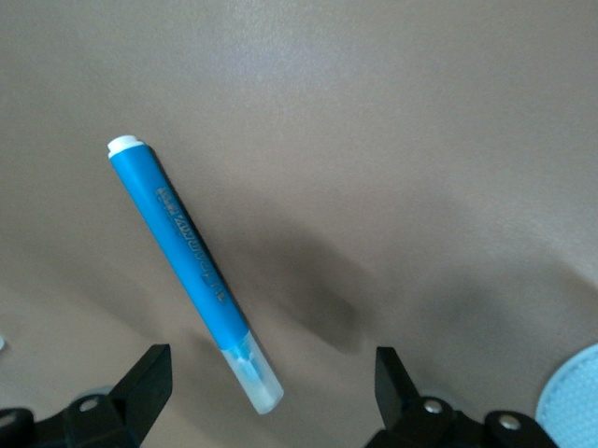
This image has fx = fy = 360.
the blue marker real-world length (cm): 13.2
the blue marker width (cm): 1.4
